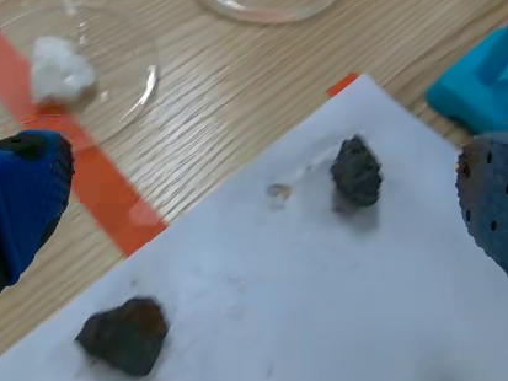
A tight bounding box around the dark grey mineral at <354, 172> must grow to also include the white mineral at <60, 71>. Which side edge has to be pushed outward, the left or right one?
Answer:
left
Which half of the frame is the better place to drop a tool that must not touch the brown mineral at <126, 331>, right or left?
Answer:
right
To centre the brown mineral at <126, 331> in the photo, should the camera be panned right or left?
Answer:
left
If the wrist rolled 180 degrees so the camera is upside down, would the dark grey mineral at <354, 172> show up to the right or left of the white mineral at <60, 71>?
Answer:
left
